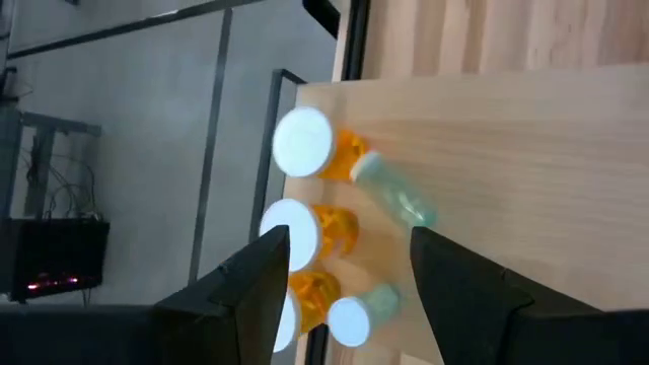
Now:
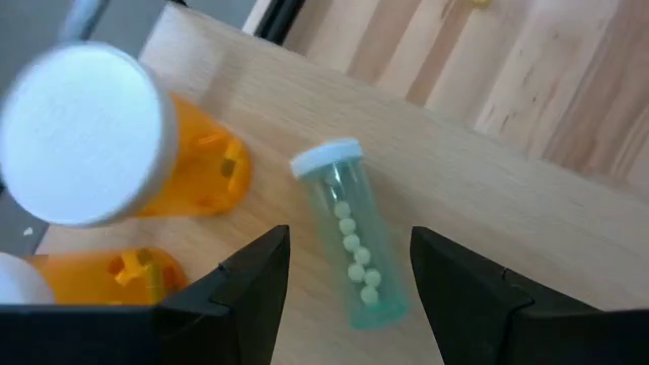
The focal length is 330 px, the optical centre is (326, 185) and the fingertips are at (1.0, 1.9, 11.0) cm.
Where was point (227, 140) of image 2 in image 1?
[351, 137]
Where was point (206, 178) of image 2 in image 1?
[348, 157]
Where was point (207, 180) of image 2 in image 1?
[348, 158]
